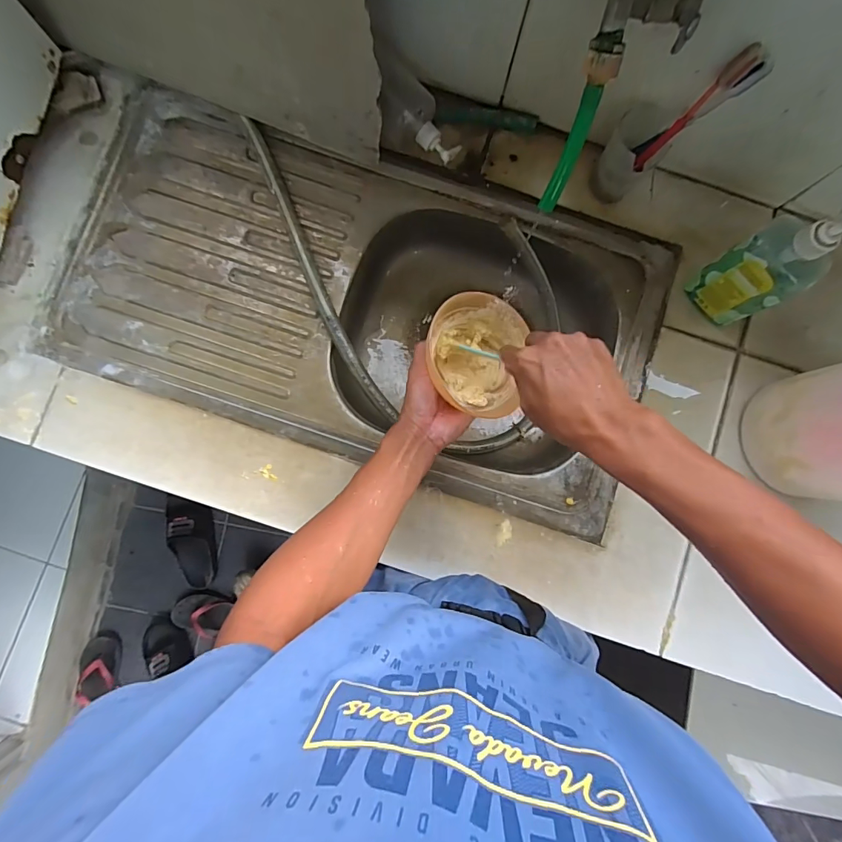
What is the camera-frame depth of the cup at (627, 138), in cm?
54.3
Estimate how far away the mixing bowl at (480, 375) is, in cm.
49.4
